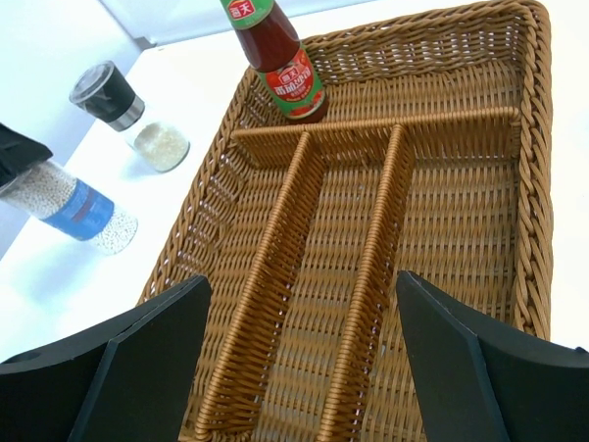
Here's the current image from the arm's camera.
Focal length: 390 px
The gap between the jaw tips and the sauce bottle at column 275, row 52 is about 26.4 centimetres.
In this image, the wicker tray at column 421, row 174 sits on the gripper's right.
Counting only the direction the gripper points, the wicker tray at column 421, row 174 is ahead of the jaw tips by 16.9 centimetres.
